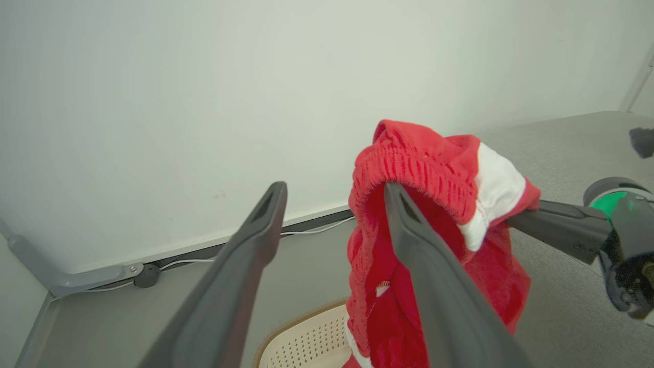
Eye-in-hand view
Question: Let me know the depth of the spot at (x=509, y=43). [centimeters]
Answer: Its depth is about 71.3 cm.

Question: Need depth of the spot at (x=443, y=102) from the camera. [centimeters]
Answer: 74.0 cm or so.

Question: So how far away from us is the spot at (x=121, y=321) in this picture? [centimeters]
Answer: The spot at (x=121, y=321) sits about 51.6 cm away.

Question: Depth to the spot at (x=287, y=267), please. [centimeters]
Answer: I'd estimate 64.8 cm.

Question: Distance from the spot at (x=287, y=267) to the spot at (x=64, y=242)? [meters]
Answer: Just about 0.486 m.

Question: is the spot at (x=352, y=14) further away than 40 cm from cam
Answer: Yes

